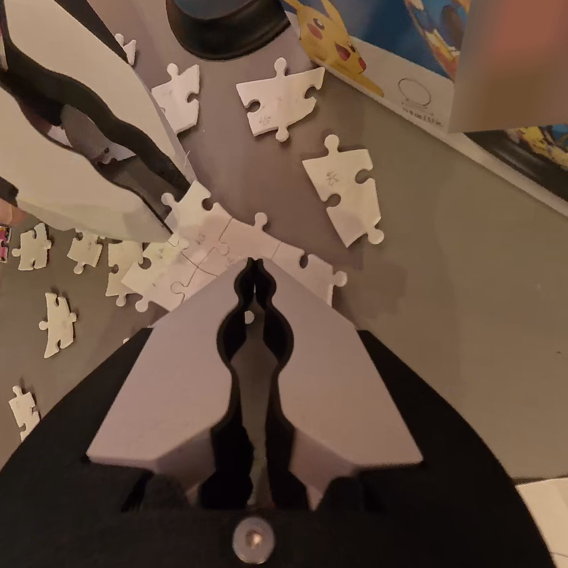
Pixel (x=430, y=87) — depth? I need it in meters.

~0.104 meters

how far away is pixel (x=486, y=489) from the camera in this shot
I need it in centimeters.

~6.2 centimeters

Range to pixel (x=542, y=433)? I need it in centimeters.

~11.5 centimeters

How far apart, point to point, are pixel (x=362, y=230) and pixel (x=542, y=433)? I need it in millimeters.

~87 millimeters

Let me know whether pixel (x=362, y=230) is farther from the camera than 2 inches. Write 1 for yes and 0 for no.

1

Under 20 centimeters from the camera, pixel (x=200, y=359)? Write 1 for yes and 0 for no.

1

